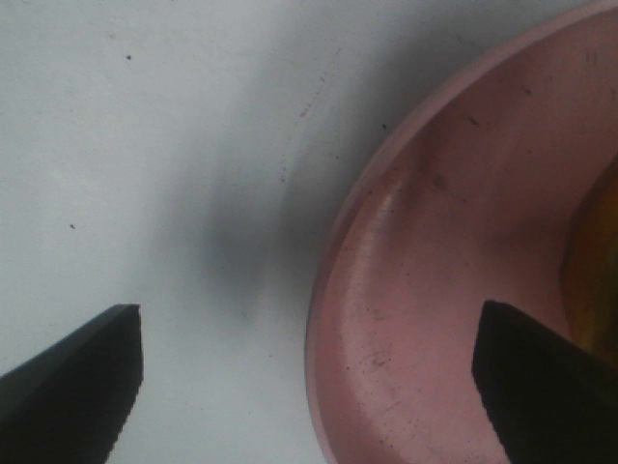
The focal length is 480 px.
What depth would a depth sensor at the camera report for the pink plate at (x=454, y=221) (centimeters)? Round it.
I'd say 15cm.
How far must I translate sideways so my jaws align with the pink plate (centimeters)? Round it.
Best guess: 4cm to the right.
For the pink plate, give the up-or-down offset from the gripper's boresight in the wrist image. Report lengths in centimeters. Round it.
Go 2cm up.
